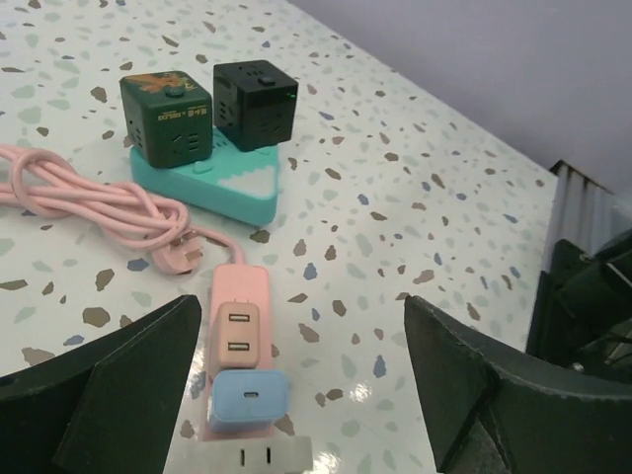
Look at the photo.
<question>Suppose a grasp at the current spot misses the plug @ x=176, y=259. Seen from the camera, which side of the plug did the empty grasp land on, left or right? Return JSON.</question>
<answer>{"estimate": "right"}</answer>
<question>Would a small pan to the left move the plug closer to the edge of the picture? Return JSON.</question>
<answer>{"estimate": "no"}</answer>
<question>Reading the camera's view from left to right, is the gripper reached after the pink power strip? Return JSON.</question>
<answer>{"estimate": "yes"}</answer>
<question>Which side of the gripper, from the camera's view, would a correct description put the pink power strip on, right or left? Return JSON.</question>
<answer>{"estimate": "left"}</answer>
